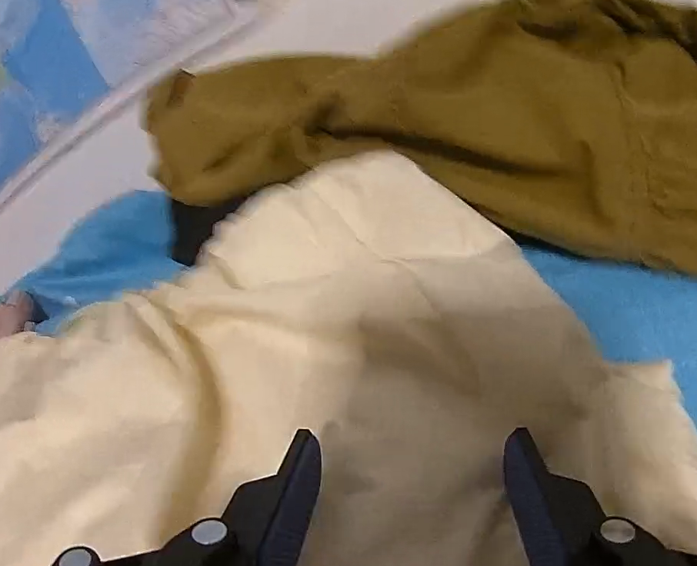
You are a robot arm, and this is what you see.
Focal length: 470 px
(1) Point column 363, row 50 from point column 170, row 57, distance?
Options: 16.0 cm | 33.7 cm | 7.6 cm
Solution: 16.0 cm
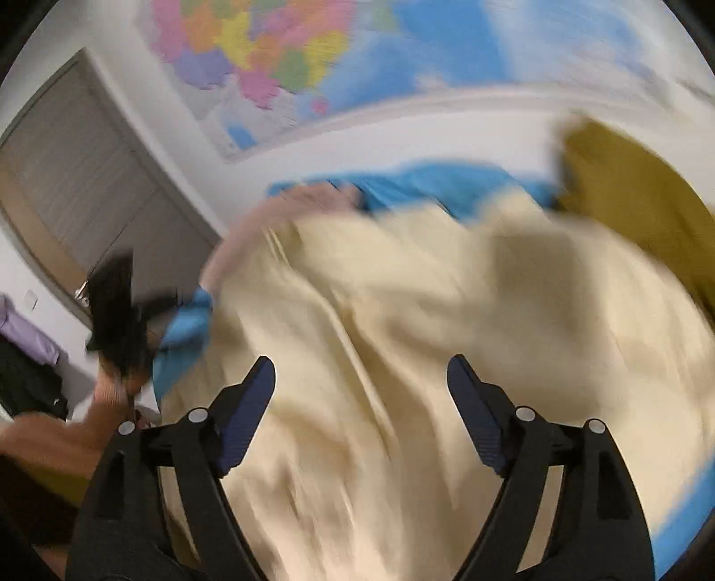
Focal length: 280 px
(2) Point column 296, row 140 from point column 483, row 88, distance?
Options: 77.3 cm | 35.5 cm | 16.3 cm
Solution: 35.5 cm
